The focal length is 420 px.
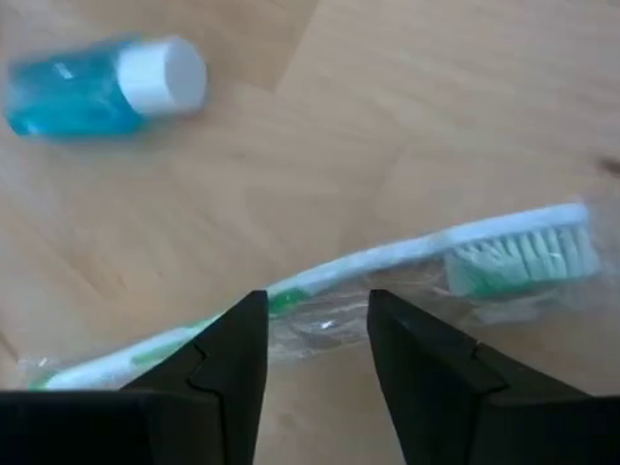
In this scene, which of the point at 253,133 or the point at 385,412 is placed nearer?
the point at 385,412

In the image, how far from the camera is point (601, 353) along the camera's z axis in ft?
0.301

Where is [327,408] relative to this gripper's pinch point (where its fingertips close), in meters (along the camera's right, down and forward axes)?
(0.002, 0.028, 0.003)

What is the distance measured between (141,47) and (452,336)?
5.00 inches

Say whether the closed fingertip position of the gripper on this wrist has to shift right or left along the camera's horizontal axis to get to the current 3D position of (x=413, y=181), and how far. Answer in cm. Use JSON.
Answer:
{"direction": "right", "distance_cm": 2.5}

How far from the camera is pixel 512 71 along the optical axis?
105mm

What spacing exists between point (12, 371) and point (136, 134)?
0.373ft

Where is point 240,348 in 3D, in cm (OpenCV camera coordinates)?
(-1.2, 2.0, 7.1)

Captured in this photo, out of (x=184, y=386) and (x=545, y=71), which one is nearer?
(x=184, y=386)

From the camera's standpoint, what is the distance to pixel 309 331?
0.117 meters

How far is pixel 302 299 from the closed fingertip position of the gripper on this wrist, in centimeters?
0.9

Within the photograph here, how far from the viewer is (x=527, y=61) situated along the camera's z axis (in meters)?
0.104

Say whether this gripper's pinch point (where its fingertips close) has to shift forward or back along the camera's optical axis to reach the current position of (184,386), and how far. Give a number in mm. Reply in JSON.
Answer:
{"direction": "back", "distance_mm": 52}

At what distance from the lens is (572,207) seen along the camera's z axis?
95mm

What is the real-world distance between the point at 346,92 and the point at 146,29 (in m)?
0.091

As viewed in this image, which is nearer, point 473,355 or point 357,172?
point 473,355

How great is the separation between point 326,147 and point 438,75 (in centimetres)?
3.5

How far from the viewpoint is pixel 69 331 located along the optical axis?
0.508 feet

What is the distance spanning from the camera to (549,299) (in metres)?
0.096

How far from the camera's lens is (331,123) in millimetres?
122

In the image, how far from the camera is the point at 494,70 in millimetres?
107

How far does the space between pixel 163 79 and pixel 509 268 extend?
0.111 m

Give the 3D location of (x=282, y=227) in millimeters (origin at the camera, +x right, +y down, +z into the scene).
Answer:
(-9, -1, 124)

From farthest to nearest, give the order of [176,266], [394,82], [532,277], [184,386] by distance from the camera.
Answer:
[176,266]
[394,82]
[532,277]
[184,386]

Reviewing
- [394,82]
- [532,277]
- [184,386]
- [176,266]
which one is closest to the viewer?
[184,386]

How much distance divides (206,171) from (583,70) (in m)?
0.106

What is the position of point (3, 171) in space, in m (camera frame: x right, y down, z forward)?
(-0.145, -0.029, 0.185)
